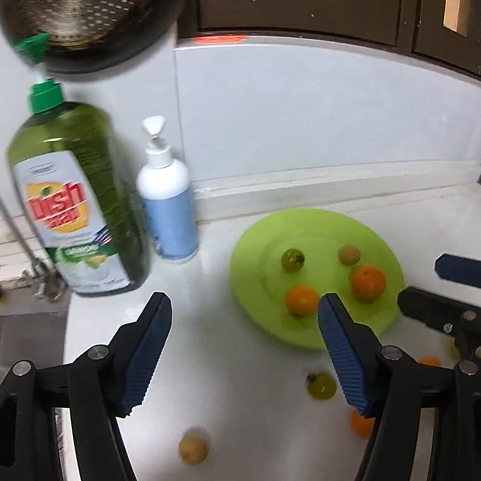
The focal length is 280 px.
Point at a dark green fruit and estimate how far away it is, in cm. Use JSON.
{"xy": [293, 259], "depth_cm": 33.2}
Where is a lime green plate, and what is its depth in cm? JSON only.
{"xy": [324, 235], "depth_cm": 39.3}
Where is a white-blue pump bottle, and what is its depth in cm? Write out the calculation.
Location: (168, 208)
Opposite edges: (139, 194), (190, 185)
Apparent span = √((190 - 139)² + (194 - 185)²) = 52 px
Real span ≈ 5.6 cm
Depth = focal length × real span / apparent span = 280 × 5.6 / 52 = 30.2 cm
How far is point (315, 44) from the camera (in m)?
0.315
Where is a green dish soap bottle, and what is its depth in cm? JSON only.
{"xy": [78, 194], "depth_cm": 21.5}
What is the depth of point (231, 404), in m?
0.230
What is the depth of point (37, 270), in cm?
29.2
